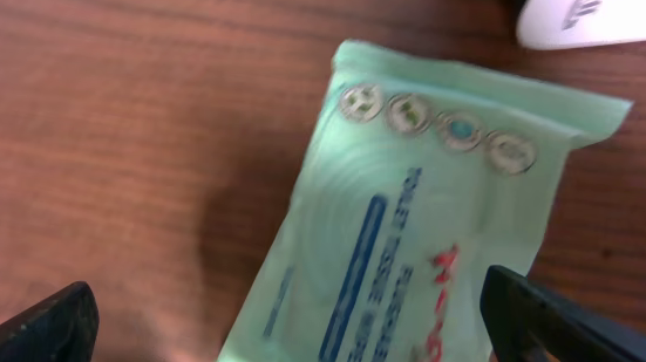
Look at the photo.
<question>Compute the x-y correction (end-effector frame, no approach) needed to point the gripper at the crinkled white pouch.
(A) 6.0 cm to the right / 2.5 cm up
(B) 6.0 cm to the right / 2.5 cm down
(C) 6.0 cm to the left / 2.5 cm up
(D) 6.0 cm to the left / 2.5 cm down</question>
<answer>A</answer>
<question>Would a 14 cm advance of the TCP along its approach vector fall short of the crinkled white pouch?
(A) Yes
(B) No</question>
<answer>B</answer>
